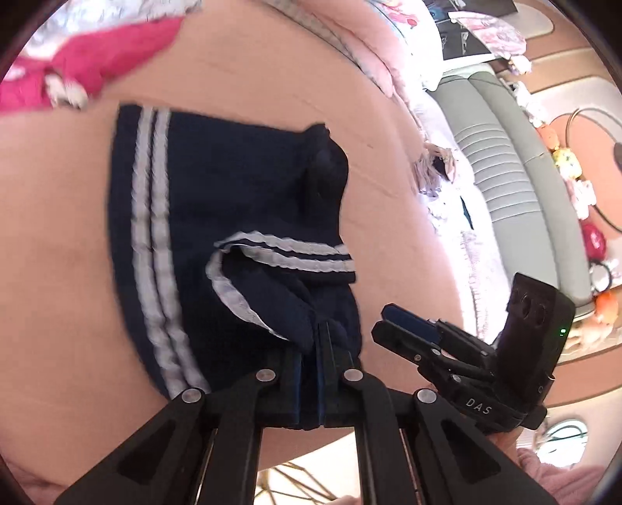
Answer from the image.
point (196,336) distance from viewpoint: 10.2 cm
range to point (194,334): 10.2 cm
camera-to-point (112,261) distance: 8.7 cm
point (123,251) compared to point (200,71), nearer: point (123,251)
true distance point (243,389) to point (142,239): 8.9 cm
